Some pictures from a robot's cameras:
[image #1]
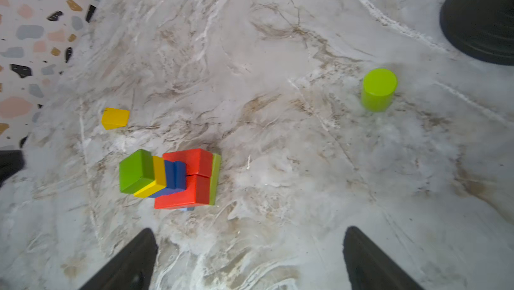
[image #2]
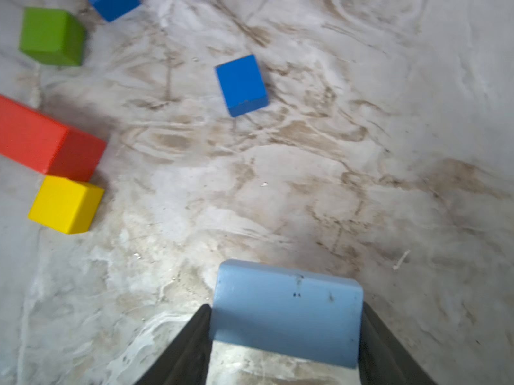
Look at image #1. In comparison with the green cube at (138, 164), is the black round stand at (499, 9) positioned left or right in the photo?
Right.
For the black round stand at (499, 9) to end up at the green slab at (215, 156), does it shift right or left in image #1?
Left.
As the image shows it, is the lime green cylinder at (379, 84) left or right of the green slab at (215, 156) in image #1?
Right.
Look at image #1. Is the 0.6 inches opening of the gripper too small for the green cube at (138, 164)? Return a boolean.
True
